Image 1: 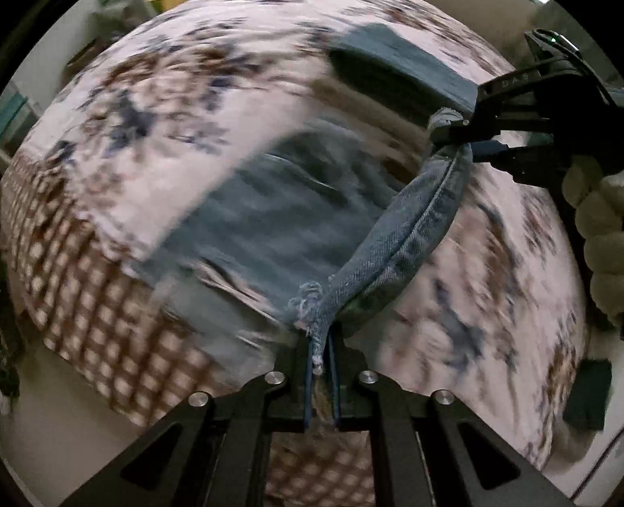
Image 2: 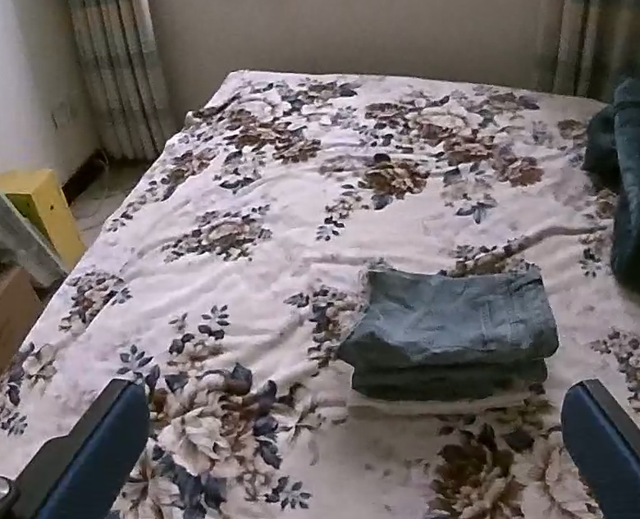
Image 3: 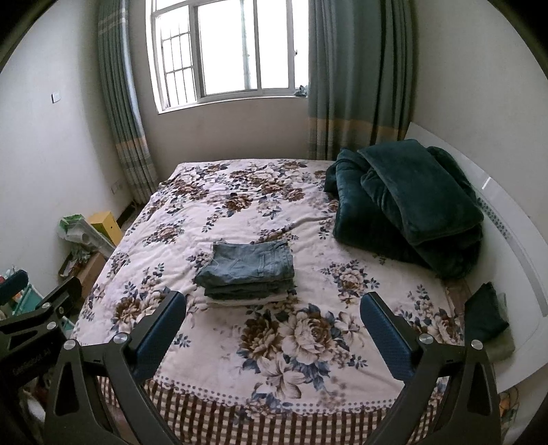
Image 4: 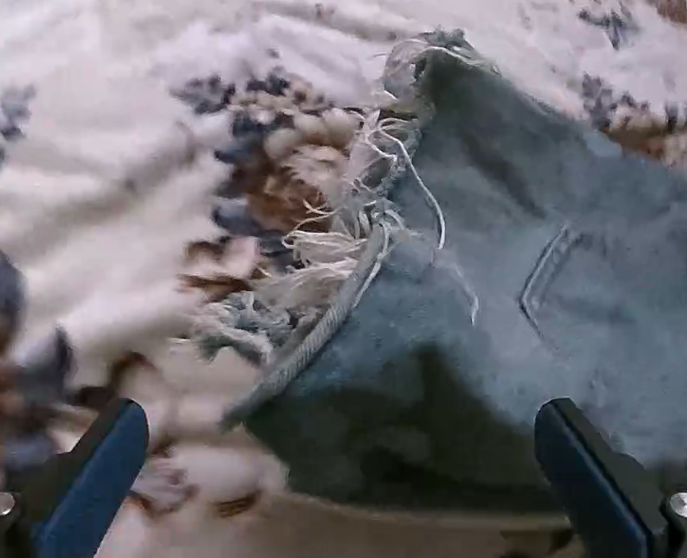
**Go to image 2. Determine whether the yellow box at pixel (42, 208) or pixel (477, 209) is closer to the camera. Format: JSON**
{"result": "pixel (477, 209)"}

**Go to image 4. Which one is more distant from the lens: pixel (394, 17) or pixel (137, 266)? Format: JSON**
{"result": "pixel (394, 17)"}

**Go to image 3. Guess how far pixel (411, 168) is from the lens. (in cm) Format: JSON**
{"result_cm": 80.0}

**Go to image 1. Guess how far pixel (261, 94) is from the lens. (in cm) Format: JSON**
{"result_cm": 32.0}

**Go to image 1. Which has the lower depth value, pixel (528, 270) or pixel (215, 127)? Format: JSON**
{"result": "pixel (215, 127)"}

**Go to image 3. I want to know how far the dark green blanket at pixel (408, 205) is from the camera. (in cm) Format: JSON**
{"result_cm": 71.5}

